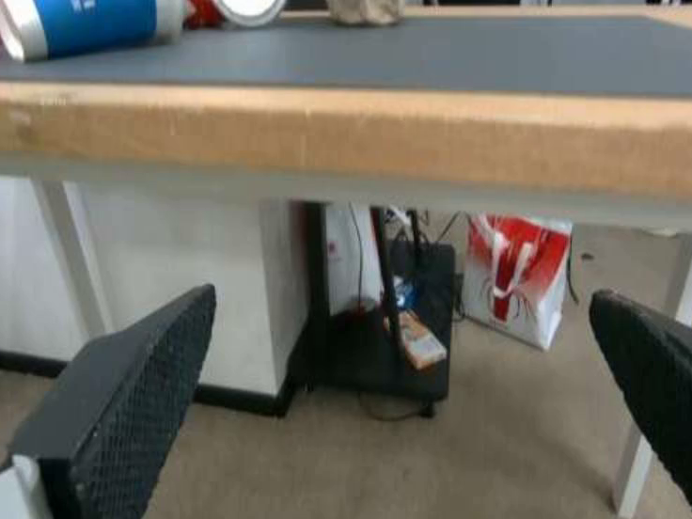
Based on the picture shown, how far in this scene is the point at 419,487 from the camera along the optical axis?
98.4 cm

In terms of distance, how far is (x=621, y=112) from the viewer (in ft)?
0.541

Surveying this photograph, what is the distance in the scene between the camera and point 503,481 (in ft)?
3.226

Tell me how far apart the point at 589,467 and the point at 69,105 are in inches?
43.63

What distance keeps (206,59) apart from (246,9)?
0.193m

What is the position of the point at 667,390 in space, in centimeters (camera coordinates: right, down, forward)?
(6.6, 2.0, 9.0)

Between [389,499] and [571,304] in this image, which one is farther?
[571,304]

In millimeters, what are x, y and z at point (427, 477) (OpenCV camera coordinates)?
(181, 365, 1001)

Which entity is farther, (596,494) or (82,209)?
(82,209)

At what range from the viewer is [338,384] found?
1160 millimetres

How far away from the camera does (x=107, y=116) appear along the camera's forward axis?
0.731 ft

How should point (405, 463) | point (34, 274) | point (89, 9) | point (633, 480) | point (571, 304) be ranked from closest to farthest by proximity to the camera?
point (89, 9) → point (633, 480) → point (405, 463) → point (34, 274) → point (571, 304)

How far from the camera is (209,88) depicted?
22.4cm

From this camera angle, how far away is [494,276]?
52.44 inches

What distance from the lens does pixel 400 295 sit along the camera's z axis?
1.389 metres

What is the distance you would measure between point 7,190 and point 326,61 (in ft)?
3.921

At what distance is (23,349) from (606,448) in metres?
1.566

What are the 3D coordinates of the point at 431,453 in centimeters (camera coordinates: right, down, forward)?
(19.9, 34.1, 105.2)

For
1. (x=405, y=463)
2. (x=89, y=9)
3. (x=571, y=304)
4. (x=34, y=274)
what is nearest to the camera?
(x=89, y=9)

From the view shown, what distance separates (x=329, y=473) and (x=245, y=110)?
3.009 ft

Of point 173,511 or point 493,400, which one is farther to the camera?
point 493,400

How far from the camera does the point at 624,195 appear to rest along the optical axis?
175 mm
